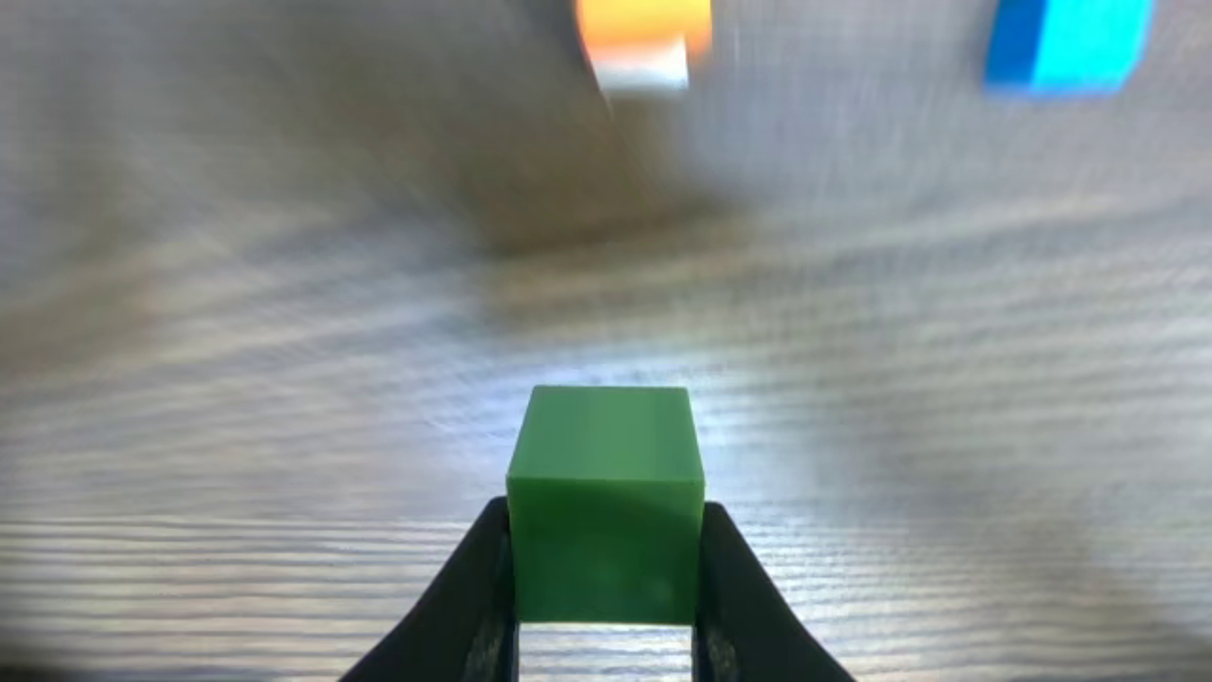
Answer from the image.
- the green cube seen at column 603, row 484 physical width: 2.4 cm.
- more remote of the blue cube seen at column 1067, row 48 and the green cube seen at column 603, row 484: The blue cube.
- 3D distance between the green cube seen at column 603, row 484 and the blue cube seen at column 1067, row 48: 18.5 cm.
